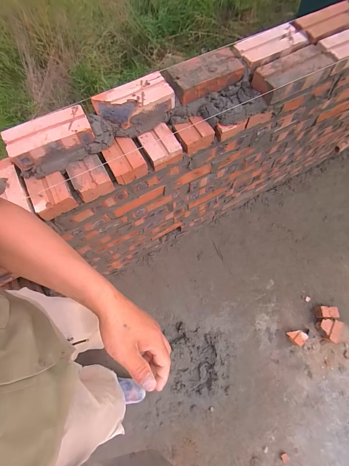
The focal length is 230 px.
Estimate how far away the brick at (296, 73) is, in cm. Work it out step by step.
Endpoints: (255, 90), (330, 57)
True size ≈ 22.9 cm
Size in the image = √((330 - 255)² + (90 - 57)²) = 82 px
Distance from the camera = focal length × true size / size in the image = 230 × 22.9 / 82 = 64.2 cm
